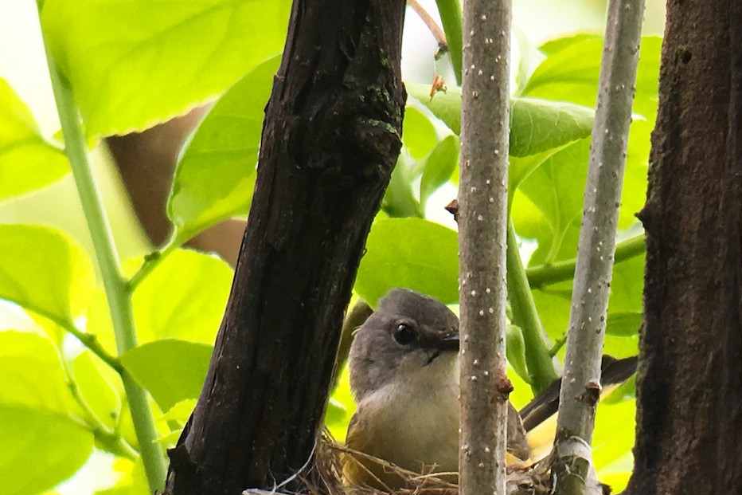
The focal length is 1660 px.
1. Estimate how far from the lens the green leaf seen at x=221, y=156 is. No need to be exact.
I'd say 344 millimeters.
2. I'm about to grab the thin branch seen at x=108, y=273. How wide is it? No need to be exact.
4 millimeters
